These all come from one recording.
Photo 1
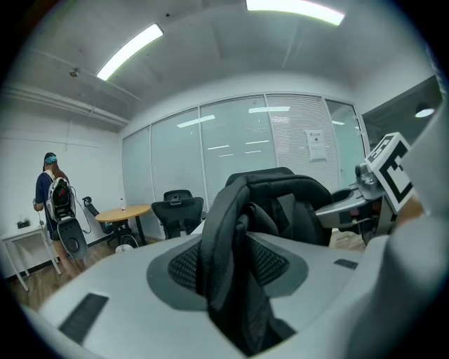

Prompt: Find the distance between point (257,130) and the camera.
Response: It's 1.4 meters away.

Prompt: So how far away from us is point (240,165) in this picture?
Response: Depth: 1.5 meters.

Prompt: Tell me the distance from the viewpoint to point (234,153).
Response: 1.5 meters, roughly.

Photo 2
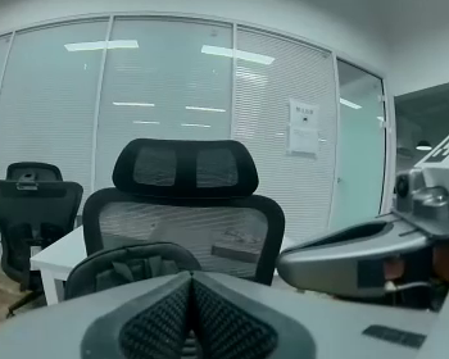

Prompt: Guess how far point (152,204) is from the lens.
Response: About 0.5 meters.

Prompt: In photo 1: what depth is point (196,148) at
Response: Maybe 1.6 meters.

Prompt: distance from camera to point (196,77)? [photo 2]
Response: The depth is 1.4 meters.

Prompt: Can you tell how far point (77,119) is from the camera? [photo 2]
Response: I'd estimate 1.2 meters.

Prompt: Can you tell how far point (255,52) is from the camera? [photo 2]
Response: It's 1.5 meters away.

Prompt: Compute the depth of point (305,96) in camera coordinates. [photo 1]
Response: The depth is 1.2 meters.

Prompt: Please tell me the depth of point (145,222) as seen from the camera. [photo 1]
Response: Around 1.9 meters.

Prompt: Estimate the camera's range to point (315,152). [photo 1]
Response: It's about 1.2 meters away.

